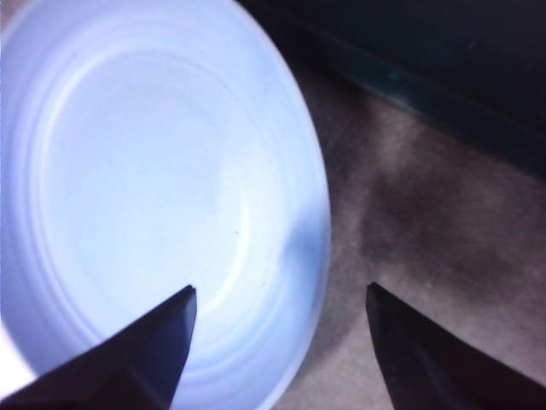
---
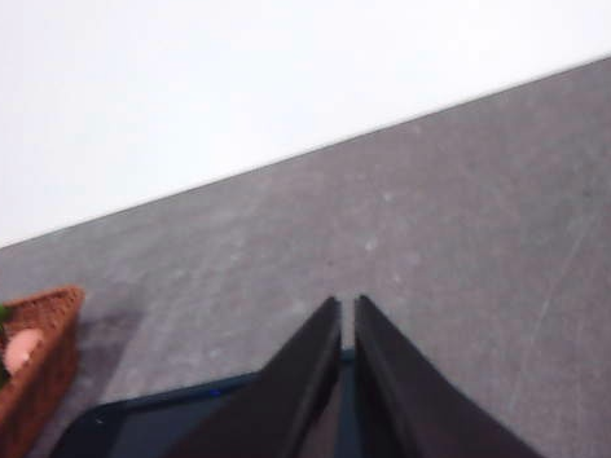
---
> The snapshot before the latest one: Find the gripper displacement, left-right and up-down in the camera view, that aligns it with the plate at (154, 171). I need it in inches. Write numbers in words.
Two inches left, one inch up.
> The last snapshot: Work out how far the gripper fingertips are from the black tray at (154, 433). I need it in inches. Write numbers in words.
Thirteen inches.
